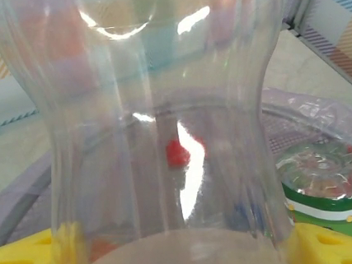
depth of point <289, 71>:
66 centimeters
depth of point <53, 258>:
7 centimeters
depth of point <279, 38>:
72 centimeters
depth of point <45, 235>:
8 centimeters
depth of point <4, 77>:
50 centimeters
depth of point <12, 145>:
52 centimeters
